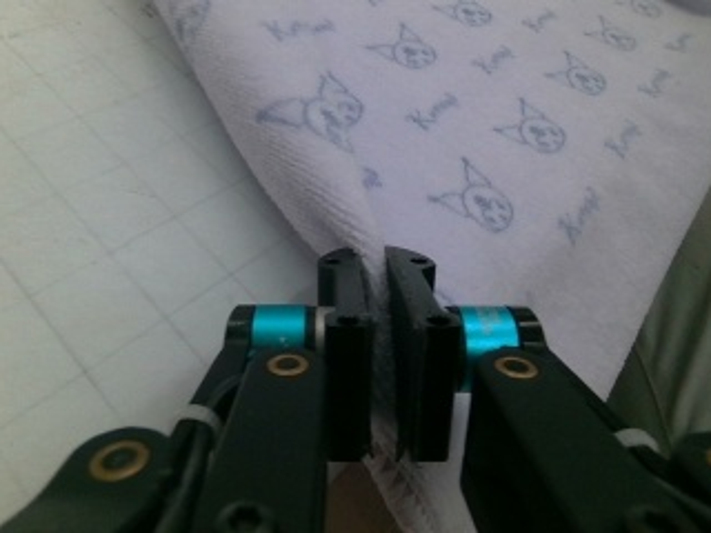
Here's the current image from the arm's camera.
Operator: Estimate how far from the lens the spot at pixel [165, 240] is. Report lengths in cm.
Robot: The spot at pixel [165, 240] has a depth from the camera of 12.4 centimeters.
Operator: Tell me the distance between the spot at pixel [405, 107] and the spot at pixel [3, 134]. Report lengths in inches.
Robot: Taking depth into account, the spot at pixel [405, 107] and the spot at pixel [3, 134] are 5.0 inches apart.
